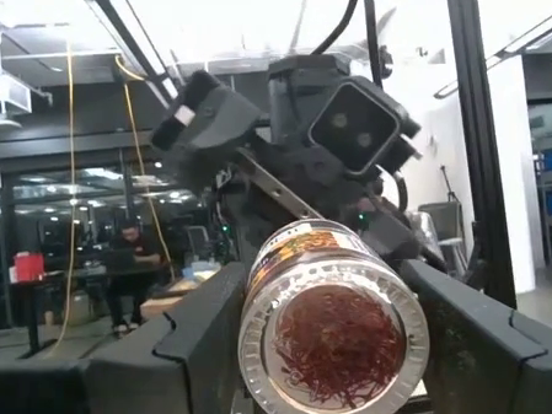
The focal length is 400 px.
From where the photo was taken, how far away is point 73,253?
439.7 cm

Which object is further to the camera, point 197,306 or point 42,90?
point 42,90

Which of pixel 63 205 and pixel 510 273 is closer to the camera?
pixel 510 273

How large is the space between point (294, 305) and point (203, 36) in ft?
13.17

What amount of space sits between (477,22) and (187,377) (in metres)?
0.69

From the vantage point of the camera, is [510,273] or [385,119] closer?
[385,119]

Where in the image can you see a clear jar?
(330,323)

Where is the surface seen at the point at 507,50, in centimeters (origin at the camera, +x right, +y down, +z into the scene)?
(219.8, -148.4, 367.0)

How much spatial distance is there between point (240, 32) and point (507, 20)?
7.853 ft

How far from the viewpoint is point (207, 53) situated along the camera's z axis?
3986 mm

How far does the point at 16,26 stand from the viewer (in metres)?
3.46

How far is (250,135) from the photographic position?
0.697ft

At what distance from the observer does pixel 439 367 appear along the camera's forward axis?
0.08 meters

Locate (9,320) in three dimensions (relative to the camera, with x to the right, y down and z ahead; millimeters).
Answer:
(-2892, 1229, 4393)

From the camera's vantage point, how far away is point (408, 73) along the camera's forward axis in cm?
406.8

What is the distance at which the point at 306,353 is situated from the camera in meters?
0.08

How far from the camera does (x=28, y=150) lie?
14.704ft

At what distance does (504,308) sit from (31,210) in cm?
517.8
